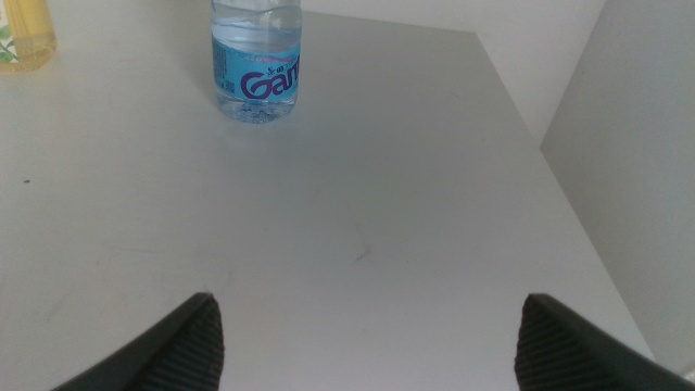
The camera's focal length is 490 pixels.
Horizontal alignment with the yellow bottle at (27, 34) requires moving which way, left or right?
Left
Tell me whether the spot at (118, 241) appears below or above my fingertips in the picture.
Above
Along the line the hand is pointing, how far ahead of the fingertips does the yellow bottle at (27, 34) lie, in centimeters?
About 32.0cm
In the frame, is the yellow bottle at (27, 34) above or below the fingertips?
Above
